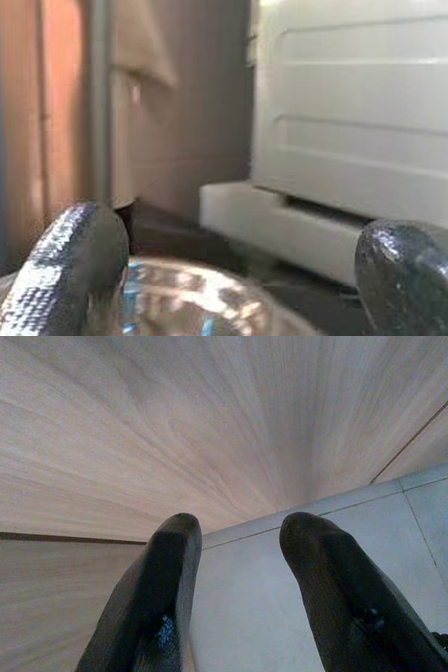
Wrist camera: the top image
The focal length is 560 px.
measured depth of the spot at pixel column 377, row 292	9.2 cm
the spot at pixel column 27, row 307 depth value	6.2 cm
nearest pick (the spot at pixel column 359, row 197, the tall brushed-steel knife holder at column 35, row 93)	the tall brushed-steel knife holder at column 35, row 93
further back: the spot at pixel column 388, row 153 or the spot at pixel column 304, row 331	the spot at pixel column 388, row 153
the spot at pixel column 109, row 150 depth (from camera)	43.2 cm
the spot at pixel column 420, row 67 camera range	44.8 cm
